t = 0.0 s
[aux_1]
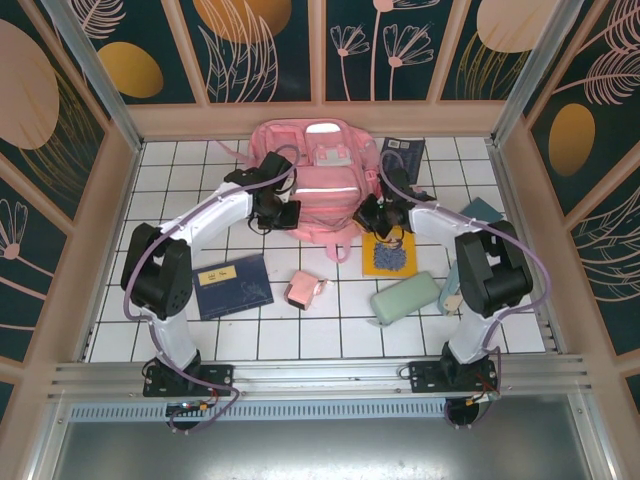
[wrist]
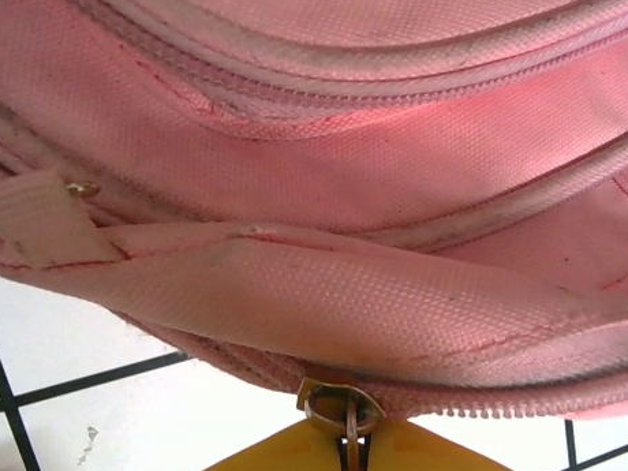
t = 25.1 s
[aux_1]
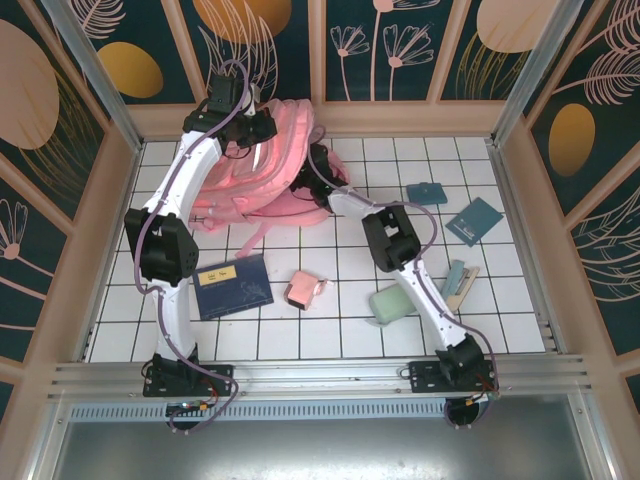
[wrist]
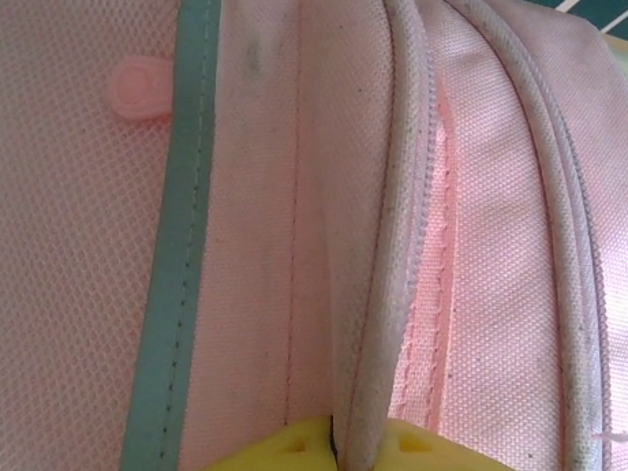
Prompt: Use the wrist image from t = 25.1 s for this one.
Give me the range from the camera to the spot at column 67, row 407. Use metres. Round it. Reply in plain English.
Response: The depth at the spot at column 67, row 407 is 0.09 meters.

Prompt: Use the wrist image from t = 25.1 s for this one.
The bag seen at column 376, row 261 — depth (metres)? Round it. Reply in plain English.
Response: The range from the camera to the bag seen at column 376, row 261 is 0.08 meters.

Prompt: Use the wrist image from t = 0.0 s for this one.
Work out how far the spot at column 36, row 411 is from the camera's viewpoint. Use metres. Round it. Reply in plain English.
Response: The photo places the spot at column 36, row 411 at a depth of 0.17 meters.

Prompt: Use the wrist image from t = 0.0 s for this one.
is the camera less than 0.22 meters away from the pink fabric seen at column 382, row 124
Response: Yes.

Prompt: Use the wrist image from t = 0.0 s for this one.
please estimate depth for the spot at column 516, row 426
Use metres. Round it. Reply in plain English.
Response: From the lens, the spot at column 516, row 426 is about 0.22 meters away.

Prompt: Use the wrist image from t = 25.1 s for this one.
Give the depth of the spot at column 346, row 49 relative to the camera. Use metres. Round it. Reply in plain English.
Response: The spot at column 346, row 49 lies at roughly 0.10 meters from the camera.

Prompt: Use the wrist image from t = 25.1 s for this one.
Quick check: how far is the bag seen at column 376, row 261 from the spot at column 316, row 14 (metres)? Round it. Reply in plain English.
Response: Going straight from the bag seen at column 376, row 261 to the spot at column 316, row 14 covers 0.05 meters.

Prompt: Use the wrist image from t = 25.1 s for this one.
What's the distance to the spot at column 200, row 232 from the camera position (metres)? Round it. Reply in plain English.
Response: Measured from the camera, the spot at column 200, row 232 is 0.10 meters away.

